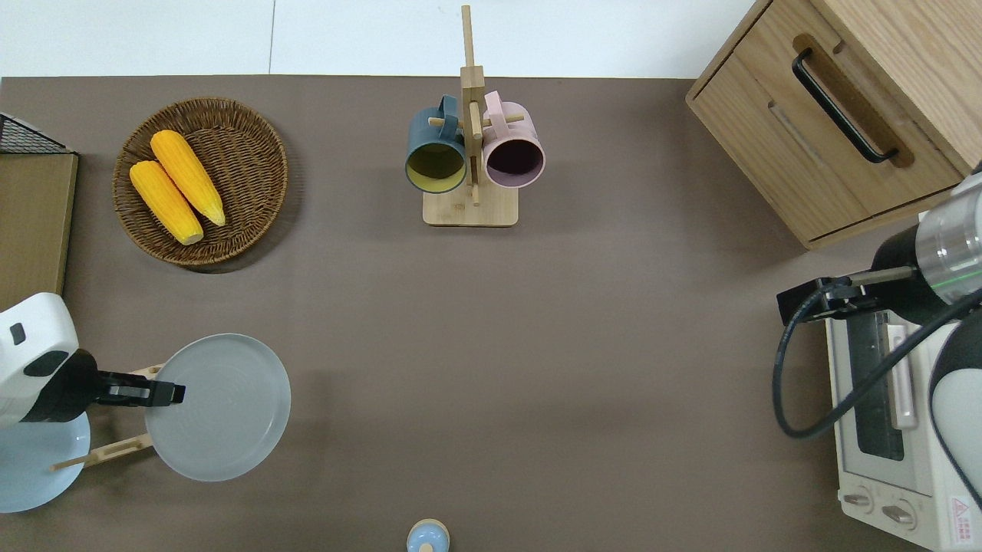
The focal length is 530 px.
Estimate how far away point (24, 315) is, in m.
0.464
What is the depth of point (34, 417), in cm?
49.0
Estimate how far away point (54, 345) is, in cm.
45.3
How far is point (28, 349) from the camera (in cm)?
44.9
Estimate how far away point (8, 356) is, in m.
0.447
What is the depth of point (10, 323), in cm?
46.2
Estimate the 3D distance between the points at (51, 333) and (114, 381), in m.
0.104
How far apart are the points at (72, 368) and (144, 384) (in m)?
0.065
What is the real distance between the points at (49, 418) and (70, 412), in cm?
1.6
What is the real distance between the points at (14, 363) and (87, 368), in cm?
7.8
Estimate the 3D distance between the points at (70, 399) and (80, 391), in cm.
1.1
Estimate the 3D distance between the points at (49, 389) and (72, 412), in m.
0.039
